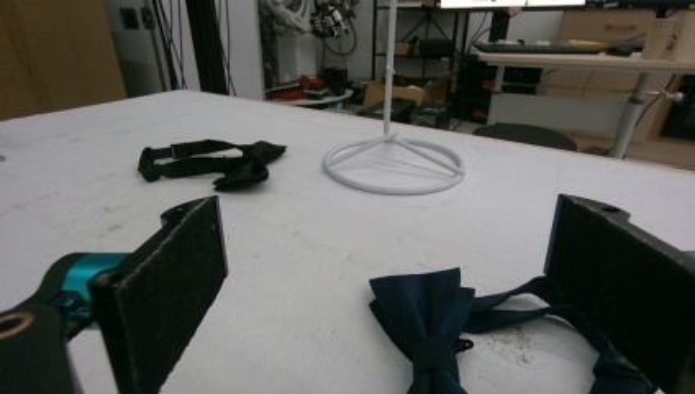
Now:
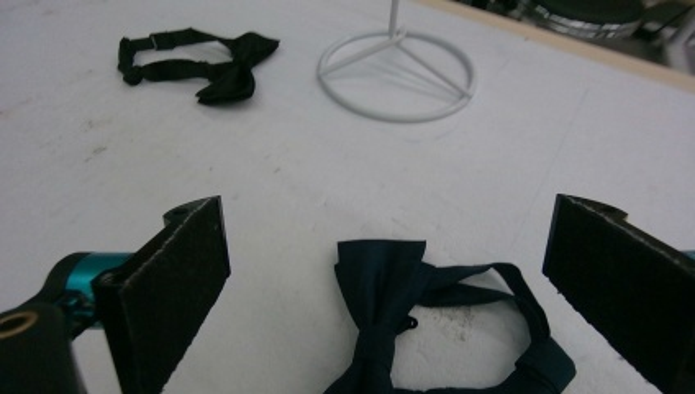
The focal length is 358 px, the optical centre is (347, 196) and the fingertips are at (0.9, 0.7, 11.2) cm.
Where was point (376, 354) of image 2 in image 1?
[441, 362]
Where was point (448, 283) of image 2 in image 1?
[491, 306]
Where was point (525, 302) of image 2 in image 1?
[578, 322]
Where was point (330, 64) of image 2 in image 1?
[334, 158]
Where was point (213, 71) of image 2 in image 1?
[230, 164]
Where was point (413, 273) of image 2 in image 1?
[456, 293]
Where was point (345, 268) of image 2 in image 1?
[383, 299]
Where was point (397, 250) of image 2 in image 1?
[432, 280]
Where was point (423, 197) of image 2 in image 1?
[443, 245]
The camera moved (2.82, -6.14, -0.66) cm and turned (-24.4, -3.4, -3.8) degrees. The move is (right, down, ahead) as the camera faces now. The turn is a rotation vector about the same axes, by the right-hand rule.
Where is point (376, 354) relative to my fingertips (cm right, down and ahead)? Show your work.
In image 1: (441, 362)
Lens distortion: small
Corrected for the turn = (441, 362) rotated by (24.4, 3.4, 3.8) degrees = (448, 206)
Disparity in y = 206 − 354 = -148 px
Pixels from centre = 206 − 196 = 10 px
Depth = (focal length × move down − pixels from centre × move ahead) ÷ disparity = (358 × (-6.14) − 10 × (-0.66)) ÷ (-148) = (-2198.12 − (-6.6)) ÷ (-148) = -2191.52 ÷ (-148) = 14.8 cm
Right of the camera = (x − centre x) × depth ÷ focal length = (376 − 347) × 14.8 ÷ 358 = 1.2 cm
Down from the camera = (y − centre y) × depth ÷ focal length = (354 − 196) × 14.8 ÷ 358 = 6.5 cm
From the fingertips = (right, down, depth) − fingertips = (1.2, 6.5, 14.8) − (0.9, 0.7, 11.2) = (0.3, 5.8, 3.6) cm
Between the fingers? no
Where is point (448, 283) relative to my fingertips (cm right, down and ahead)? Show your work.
In image 1: (491, 306)
Lens distortion: small
Corrected for the turn = (491, 306) rotated by (24.4, 3.4, 3.8) degrees = (507, 161)
Disparity in y = 161 − 283 = -122 px
Pixels from centre = 161 − 196 = -35 px
Depth = (focal length × move down − pixels from centre × move ahead) ÷ disparity = (358 × (-6.14) − (-35) × (-0.66)) ÷ (-122) = (-2198.12 − 23.1) ÷ (-122) = -2221.22 ÷ (-122) = 18.2 cm
Right of the camera = (x − centre x) × depth ÷ focal length = (448 − 347) × 18.2 ÷ 358 = 5.1 cm
Down from the camera = (y − centre y) × depth ÷ focal length = (283 − 196) × 18.2 ÷ 358 = 4.4 cm
From the fingertips = (right, down, depth) − fingertips = (5.1, 4.4, 18.2) − (0.9, 0.7, 11.2) = (4.2, 3.7, 7.0) cm
Between the fingers? no
